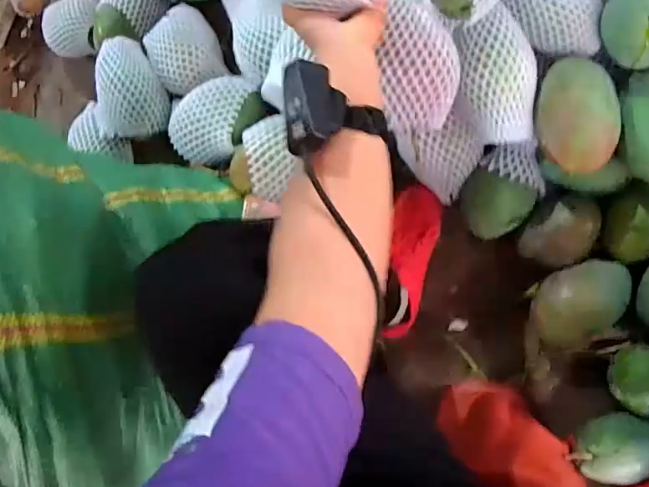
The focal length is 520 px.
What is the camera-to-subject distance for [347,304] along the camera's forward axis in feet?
1.093

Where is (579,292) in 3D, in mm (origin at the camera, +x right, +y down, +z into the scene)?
(325, 71, 605)

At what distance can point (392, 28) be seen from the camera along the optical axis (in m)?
0.532

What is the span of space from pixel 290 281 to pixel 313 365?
7.9cm

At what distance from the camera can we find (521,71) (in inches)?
21.41

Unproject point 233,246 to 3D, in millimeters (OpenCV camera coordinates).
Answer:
(-68, 3, 378)

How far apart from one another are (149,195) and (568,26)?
1.787 ft

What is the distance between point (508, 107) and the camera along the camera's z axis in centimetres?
56.0

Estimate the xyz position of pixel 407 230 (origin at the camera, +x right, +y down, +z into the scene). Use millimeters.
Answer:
(108, -17, 666)

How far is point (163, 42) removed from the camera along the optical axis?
771 mm

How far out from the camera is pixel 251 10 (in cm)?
67.7

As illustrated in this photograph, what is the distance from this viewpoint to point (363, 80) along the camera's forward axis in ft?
1.408

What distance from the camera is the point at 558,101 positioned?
1.696 ft

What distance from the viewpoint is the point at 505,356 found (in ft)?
2.304

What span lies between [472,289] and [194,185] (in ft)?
1.343

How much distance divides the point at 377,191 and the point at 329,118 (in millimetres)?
65
